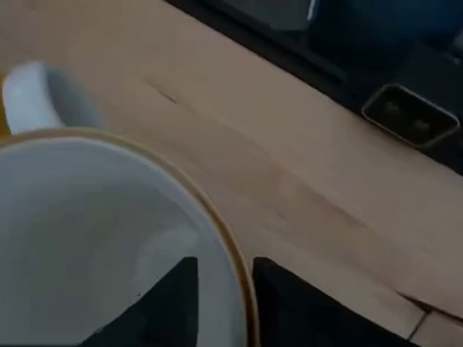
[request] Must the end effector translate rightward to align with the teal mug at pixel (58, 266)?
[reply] No.
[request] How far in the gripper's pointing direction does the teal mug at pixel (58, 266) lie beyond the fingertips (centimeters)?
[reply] 2.1 cm from the fingertips.
